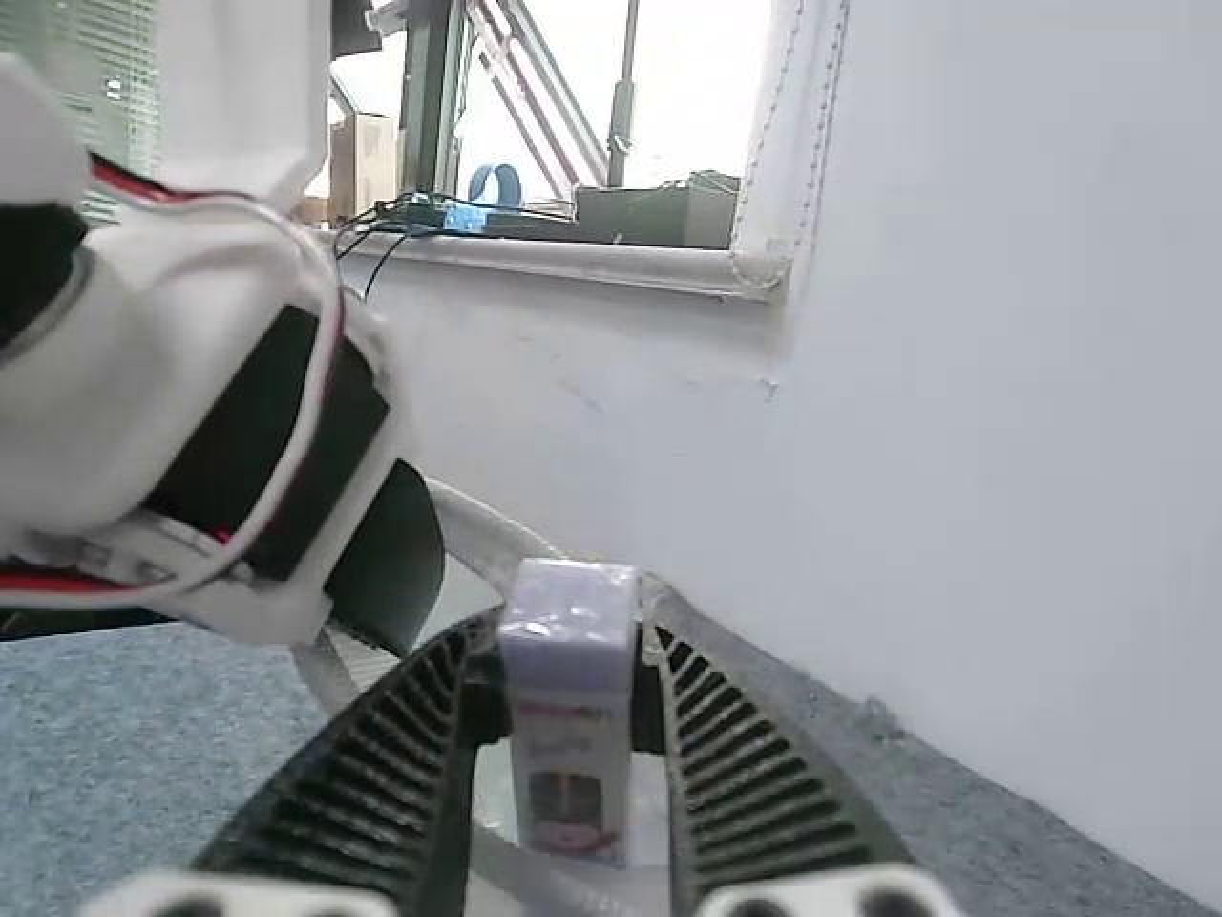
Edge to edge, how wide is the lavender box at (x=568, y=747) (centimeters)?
1.8 cm
